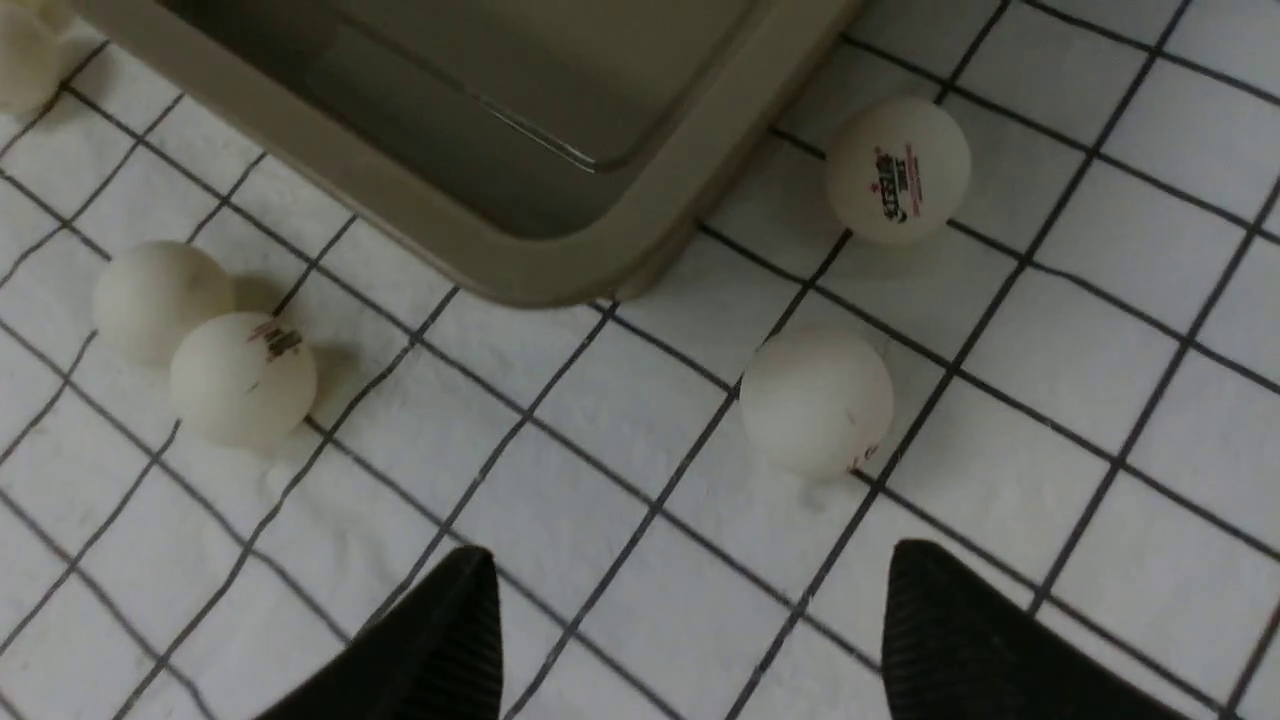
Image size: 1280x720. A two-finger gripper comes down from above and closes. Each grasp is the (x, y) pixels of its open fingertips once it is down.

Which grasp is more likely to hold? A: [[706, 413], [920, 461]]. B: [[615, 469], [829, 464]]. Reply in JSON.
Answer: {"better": "A", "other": "finger_hits_object"}

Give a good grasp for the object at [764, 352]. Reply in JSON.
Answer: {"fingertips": [[710, 410], [928, 417]]}

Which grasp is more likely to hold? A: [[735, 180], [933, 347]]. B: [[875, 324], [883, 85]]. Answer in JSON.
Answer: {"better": "B", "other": "slips"}

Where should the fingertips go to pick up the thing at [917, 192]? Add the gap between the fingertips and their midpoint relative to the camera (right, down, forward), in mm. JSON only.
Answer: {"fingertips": [[790, 188], [999, 212]], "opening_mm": 63, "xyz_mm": [71, -54, 279]}

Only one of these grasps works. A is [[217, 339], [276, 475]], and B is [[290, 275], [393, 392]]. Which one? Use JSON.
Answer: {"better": "A", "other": "slips"}

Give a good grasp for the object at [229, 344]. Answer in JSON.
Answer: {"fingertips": [[239, 502], [336, 298]]}

